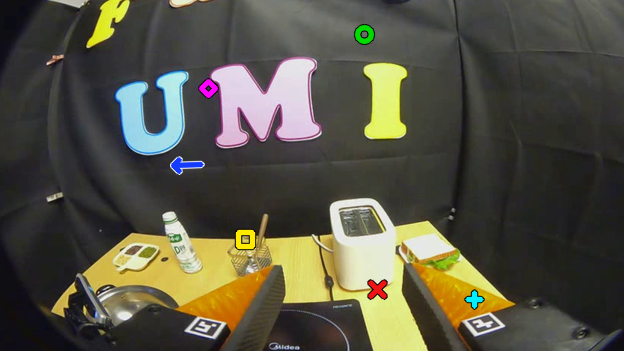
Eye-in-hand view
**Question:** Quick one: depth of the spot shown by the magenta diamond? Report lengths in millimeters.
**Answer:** 769mm

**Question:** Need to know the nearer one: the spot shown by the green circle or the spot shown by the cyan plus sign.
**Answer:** the spot shown by the cyan plus sign

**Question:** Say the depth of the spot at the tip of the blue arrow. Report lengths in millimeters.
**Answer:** 832mm

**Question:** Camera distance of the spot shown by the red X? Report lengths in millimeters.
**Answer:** 480mm

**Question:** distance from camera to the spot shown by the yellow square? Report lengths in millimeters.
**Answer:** 639mm

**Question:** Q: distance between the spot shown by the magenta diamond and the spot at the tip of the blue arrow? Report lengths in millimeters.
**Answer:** 354mm

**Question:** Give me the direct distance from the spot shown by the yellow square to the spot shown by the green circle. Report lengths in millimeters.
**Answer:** 893mm

